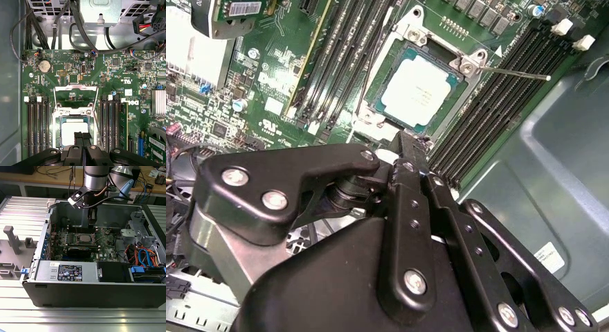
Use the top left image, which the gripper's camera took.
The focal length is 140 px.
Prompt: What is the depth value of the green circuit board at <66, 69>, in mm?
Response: 236 mm

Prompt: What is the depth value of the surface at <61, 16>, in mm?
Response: 244 mm

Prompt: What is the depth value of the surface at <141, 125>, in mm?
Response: 246 mm

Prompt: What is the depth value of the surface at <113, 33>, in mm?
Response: 259 mm

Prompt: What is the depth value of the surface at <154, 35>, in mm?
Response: 228 mm

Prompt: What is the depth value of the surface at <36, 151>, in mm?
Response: 225 mm

